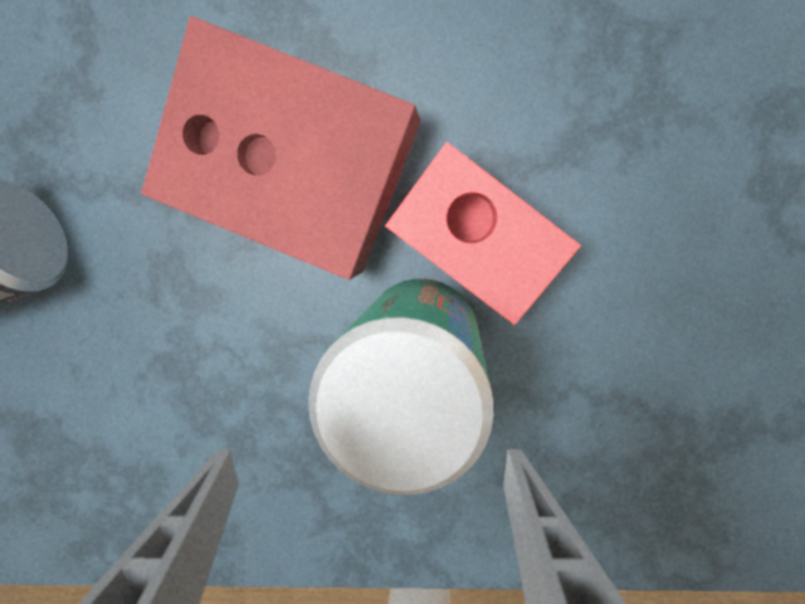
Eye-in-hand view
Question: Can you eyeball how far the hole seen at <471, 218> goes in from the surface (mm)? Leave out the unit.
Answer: 30

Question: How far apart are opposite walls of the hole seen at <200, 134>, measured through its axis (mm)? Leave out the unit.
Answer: 20

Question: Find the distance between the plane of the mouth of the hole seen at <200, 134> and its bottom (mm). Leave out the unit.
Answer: 17

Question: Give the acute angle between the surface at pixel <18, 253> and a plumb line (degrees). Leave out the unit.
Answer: 0

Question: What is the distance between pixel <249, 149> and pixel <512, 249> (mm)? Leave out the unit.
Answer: 144

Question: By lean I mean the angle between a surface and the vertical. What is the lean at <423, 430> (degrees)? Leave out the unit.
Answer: 90

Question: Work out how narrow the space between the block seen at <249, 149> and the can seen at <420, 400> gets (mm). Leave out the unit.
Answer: 17

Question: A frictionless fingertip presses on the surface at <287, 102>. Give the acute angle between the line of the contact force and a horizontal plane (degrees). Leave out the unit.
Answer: 90

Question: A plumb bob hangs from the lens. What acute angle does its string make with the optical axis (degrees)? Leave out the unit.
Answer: 11

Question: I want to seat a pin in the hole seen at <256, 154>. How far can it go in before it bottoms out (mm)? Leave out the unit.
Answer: 10

